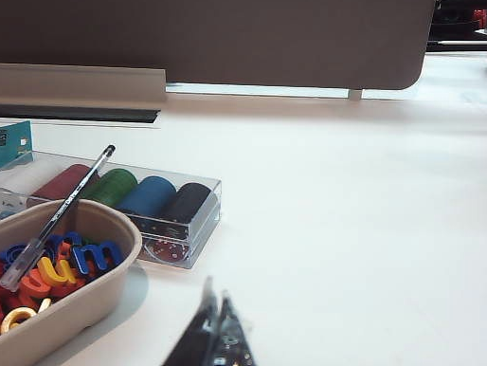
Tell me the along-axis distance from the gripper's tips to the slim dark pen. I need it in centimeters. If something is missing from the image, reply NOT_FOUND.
17.9cm

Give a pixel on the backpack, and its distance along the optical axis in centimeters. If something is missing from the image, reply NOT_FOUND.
NOT_FOUND

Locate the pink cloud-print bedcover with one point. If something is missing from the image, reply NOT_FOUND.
NOT_FOUND

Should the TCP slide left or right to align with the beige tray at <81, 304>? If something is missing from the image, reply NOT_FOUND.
left

